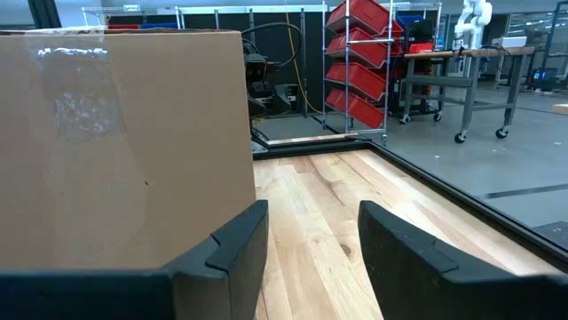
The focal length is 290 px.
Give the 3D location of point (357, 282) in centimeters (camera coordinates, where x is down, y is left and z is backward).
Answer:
(13.8, -8.3, -32.8)

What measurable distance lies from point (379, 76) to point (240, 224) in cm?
328.1

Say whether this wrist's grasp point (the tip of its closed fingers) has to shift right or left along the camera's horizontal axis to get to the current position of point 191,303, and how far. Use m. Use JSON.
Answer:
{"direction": "left", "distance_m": 0.024}

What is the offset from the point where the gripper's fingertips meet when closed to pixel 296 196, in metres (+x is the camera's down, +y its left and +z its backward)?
(0.046, -0.011, -0.439)

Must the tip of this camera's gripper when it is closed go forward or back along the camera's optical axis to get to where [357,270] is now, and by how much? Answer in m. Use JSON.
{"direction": "forward", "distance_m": 0.238}

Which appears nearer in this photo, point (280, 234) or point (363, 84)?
point (280, 234)

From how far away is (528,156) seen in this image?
2.683 metres

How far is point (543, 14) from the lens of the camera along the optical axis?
14.283ft

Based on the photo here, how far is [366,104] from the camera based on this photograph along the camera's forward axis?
10.397 feet

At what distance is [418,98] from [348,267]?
168.33 inches

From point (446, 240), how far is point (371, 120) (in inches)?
117.13

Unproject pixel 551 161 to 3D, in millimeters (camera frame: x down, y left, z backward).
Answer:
(-5, -2402, -2563)

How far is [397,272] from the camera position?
0.246 ft

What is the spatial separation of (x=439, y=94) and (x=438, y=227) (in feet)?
13.800

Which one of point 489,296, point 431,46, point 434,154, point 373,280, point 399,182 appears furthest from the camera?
point 431,46

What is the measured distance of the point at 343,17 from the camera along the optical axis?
295.4 cm

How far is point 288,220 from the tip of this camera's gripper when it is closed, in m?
0.364

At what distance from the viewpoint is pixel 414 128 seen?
3851 millimetres

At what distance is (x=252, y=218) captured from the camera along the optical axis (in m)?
0.086

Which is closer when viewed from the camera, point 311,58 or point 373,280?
point 373,280

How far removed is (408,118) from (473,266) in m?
4.608

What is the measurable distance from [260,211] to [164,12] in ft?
17.532

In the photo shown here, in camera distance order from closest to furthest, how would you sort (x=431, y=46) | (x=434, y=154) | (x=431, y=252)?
(x=431, y=252), (x=434, y=154), (x=431, y=46)

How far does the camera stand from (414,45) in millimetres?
3987

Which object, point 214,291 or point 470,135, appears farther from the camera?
point 470,135

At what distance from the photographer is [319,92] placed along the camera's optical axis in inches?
182.75

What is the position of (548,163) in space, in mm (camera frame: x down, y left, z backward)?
(11, -2343, -2525)
